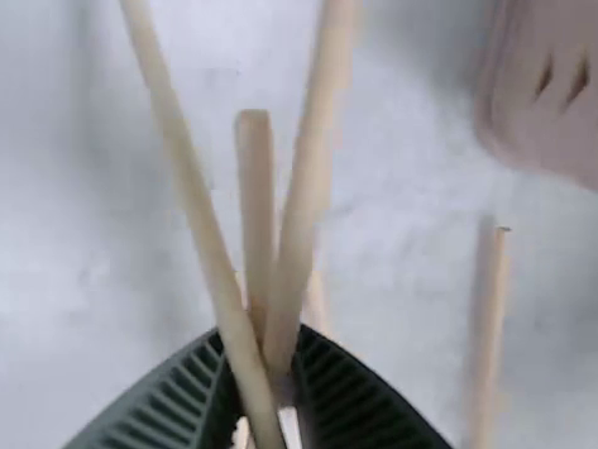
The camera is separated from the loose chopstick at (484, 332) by 18.3 cm.
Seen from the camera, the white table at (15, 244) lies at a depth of 17.3 cm.
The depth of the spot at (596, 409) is 19.1 cm.
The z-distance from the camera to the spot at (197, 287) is 17.7 cm.
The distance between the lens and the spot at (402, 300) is 18.0 cm.
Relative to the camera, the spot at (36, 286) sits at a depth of 17.6 cm.
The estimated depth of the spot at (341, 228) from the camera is 17.4 cm.
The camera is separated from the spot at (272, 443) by 10.8 cm.
